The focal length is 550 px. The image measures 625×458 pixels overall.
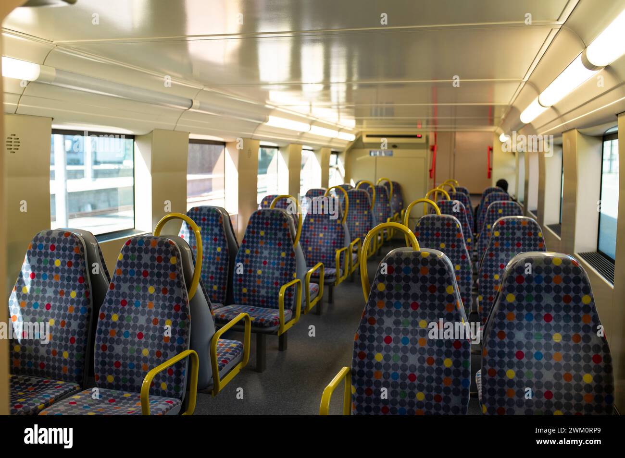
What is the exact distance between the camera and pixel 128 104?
4.70m

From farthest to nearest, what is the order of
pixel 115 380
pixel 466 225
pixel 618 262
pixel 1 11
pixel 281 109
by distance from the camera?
pixel 281 109, pixel 466 225, pixel 618 262, pixel 115 380, pixel 1 11

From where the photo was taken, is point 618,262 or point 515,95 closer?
point 618,262

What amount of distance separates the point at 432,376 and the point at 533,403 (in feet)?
1.38

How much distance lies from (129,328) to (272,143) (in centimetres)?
715

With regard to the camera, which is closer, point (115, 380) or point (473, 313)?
point (115, 380)

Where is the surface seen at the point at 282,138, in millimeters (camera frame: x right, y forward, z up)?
(-497, 9125, 1500)

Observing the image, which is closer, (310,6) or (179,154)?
(310,6)

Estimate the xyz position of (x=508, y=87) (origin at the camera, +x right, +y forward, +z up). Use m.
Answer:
(2.05, 5.77, 1.49)

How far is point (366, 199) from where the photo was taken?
8.88 meters

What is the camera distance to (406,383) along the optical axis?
8.01 feet

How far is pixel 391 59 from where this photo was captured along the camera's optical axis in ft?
13.8

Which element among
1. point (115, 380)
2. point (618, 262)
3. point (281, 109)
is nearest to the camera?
point (115, 380)

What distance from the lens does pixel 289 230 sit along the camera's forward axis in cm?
486

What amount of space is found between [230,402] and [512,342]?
2486 millimetres

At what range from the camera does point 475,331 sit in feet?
16.3

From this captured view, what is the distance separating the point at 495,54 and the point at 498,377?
2.62 meters

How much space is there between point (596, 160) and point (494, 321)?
13.6 ft

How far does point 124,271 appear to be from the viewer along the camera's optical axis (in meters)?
3.01

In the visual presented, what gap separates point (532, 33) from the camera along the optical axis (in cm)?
335

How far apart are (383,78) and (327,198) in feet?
7.93

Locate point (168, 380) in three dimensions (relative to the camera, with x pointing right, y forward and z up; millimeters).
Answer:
(-761, 2916, -802)

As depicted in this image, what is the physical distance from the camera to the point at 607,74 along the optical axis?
333 centimetres
